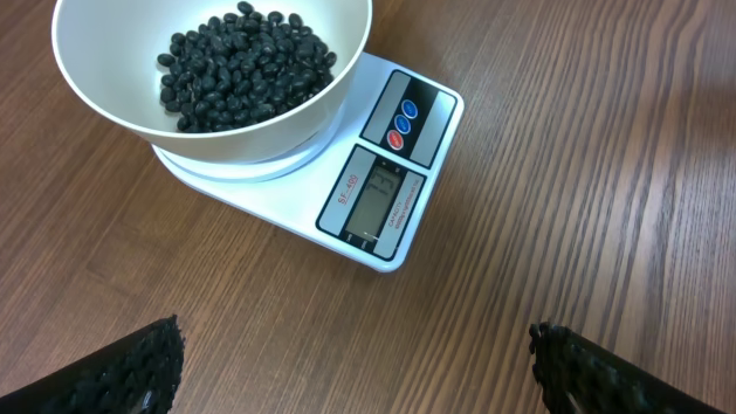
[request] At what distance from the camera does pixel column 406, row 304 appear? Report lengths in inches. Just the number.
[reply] 10.0
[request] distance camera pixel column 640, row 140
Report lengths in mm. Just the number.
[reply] 307
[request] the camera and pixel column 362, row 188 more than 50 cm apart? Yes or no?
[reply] No.
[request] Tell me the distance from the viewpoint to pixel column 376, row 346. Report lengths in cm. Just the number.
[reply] 24.3
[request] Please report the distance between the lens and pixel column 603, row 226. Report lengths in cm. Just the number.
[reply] 27.9
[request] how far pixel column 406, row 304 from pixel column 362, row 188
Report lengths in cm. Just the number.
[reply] 8.3
